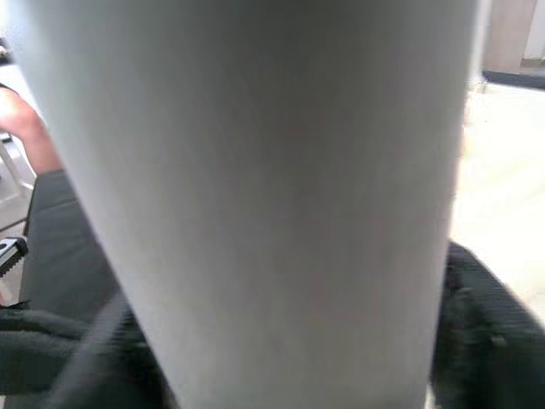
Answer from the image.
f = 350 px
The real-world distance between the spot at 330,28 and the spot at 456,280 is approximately 5 cm.
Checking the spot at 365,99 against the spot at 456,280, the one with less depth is the spot at 365,99.
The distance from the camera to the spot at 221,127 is 4 cm.
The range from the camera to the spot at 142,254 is 5 cm.
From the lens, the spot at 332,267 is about 5 cm away.
